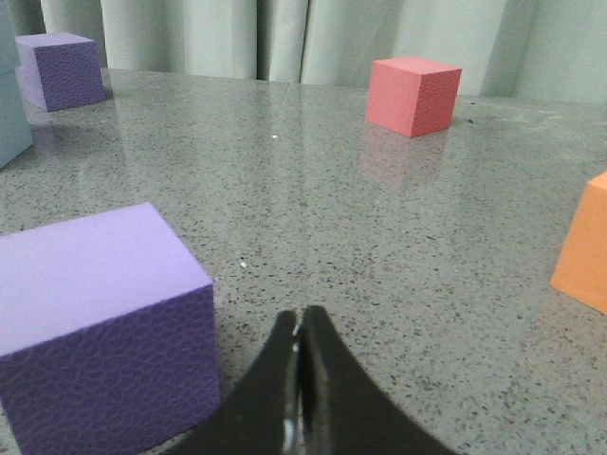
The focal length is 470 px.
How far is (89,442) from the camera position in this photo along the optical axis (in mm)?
145

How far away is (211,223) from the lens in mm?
290

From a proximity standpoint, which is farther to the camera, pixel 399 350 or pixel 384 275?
pixel 384 275

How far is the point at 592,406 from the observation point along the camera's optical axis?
18.6 centimetres

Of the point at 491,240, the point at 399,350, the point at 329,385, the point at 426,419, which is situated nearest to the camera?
the point at 329,385

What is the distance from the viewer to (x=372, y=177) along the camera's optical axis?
0.364 meters

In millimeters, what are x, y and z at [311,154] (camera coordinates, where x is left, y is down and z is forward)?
(-9, -53, 397)

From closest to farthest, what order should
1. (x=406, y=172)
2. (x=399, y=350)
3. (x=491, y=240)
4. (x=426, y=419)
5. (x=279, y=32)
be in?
(x=426, y=419) < (x=399, y=350) < (x=491, y=240) < (x=406, y=172) < (x=279, y=32)

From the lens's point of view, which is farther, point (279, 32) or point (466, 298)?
point (279, 32)

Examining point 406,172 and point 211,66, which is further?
point 211,66

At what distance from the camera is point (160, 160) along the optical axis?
36.8 centimetres

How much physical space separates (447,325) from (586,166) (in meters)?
0.275

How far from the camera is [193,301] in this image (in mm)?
143

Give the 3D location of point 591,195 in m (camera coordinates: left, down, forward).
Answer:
(-0.138, -0.010, 0.224)

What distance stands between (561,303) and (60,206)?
297mm

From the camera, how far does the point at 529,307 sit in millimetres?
237

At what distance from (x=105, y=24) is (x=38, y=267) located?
538mm

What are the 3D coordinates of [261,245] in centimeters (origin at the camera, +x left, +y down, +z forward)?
(2.3, 1.7, 27.1)

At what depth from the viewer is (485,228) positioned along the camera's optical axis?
0.303 m

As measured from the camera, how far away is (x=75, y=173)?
13.42 inches

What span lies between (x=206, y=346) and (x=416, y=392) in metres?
0.088

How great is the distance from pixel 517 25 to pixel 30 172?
0.555 m

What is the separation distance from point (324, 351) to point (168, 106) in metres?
0.445
